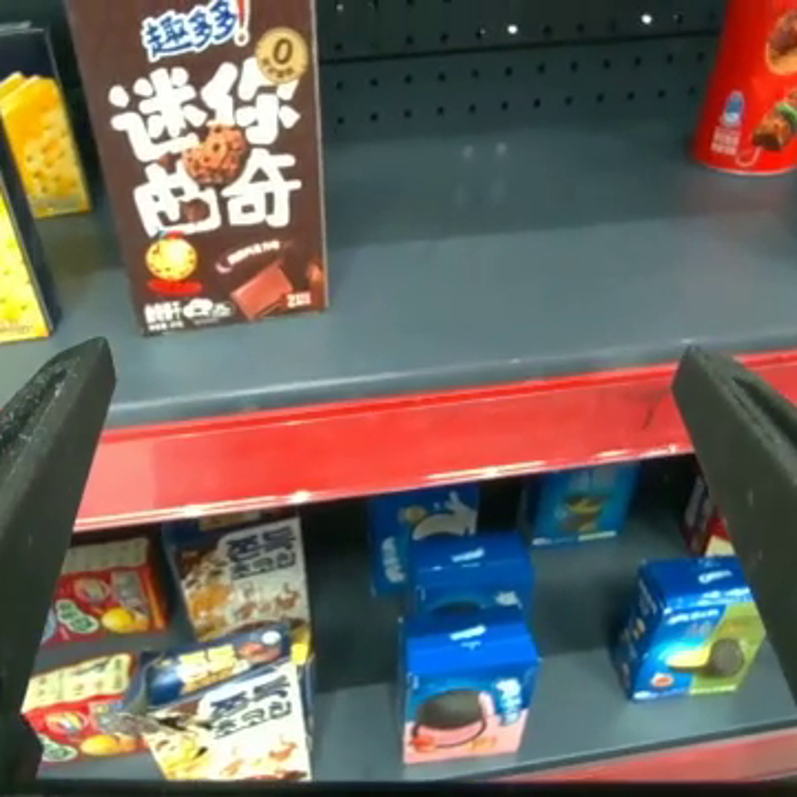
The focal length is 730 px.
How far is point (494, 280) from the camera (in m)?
0.36
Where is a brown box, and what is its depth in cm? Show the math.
Position in the image: (195, 65)
Opposite edges: (102, 167), (319, 155)
Span in the image = sqrt((319 - 102)**2 + (167 - 155)**2) = 217 px
True span ~ 8.5 cm
Depth = focal length * true span / span in the image = 730 * 8.5 / 217 = 28.6 cm
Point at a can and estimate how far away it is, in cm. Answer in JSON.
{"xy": [782, 36], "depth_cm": 38.5}
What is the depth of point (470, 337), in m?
0.32
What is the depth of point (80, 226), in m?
0.41
